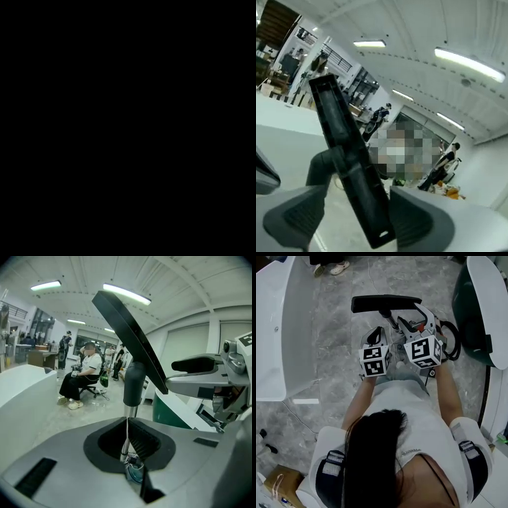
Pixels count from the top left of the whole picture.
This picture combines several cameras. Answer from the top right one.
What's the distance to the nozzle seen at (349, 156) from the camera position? It's 13.4cm away.
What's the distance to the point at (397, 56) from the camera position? It's 309.9cm away.
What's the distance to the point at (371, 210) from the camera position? It's 11.7cm away.
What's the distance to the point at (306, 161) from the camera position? It's 97.4cm away.
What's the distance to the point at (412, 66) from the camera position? It's 318.4cm away.
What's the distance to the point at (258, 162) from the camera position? It's 8.5cm away.
